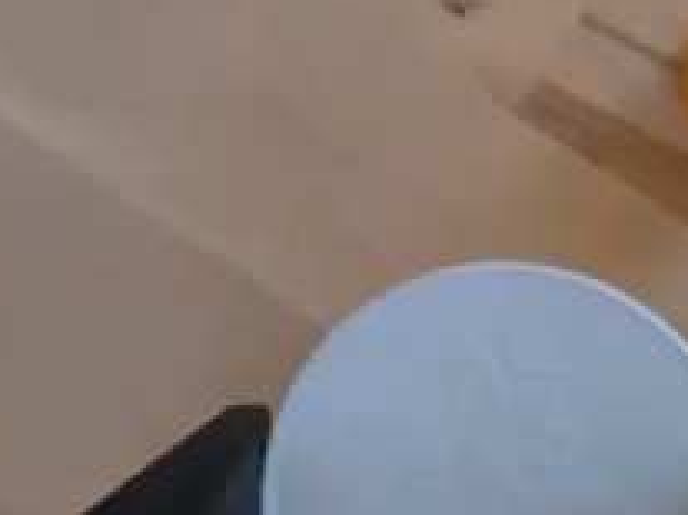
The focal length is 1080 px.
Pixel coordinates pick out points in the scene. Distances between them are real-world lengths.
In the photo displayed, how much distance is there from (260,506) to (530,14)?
10.0 centimetres

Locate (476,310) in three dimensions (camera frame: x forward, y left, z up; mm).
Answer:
(98, -12, -5)

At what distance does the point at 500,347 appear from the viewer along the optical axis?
3.81 inches

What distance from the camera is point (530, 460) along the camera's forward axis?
9.4 centimetres

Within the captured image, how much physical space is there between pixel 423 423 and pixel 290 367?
6.9 centimetres

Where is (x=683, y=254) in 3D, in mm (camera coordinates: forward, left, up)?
(161, -52, 1)

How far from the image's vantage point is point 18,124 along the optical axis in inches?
6.68

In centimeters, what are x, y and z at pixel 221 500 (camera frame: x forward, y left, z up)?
(8.4, 0.9, -1.9)

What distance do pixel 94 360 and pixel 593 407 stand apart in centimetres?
9.3

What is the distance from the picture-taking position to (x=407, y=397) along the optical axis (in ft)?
0.316

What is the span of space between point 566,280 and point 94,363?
9.0cm

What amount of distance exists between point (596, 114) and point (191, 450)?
0.311 ft

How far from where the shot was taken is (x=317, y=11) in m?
0.168

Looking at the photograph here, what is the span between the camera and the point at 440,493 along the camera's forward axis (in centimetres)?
9.5

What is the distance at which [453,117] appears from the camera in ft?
0.542

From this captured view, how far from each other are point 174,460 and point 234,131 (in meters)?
0.084

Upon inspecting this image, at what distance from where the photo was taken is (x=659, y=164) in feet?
0.532

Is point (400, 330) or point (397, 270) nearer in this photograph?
point (400, 330)

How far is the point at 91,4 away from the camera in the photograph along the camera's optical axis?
0.171 m
